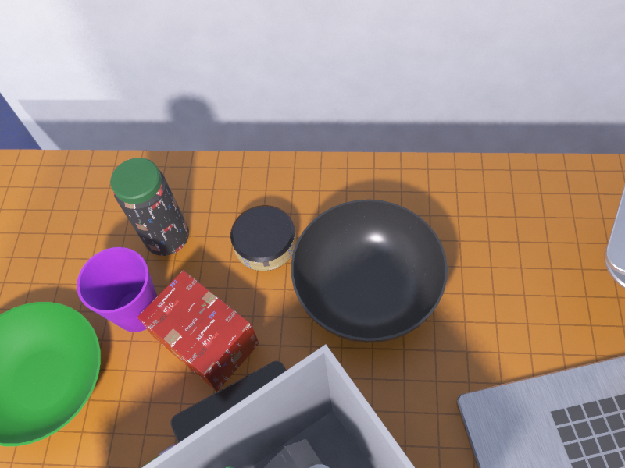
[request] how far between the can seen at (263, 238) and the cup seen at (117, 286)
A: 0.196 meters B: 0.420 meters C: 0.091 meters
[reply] A
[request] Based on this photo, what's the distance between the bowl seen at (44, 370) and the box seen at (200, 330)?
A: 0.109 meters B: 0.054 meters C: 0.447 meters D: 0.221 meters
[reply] D
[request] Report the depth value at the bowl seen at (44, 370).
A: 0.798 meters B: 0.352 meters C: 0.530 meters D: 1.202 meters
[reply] A
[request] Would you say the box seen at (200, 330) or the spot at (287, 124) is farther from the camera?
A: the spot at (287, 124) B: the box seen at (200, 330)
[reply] A
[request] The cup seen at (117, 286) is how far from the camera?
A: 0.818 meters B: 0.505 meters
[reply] A
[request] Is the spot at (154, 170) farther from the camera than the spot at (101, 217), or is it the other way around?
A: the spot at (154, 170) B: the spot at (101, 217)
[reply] B
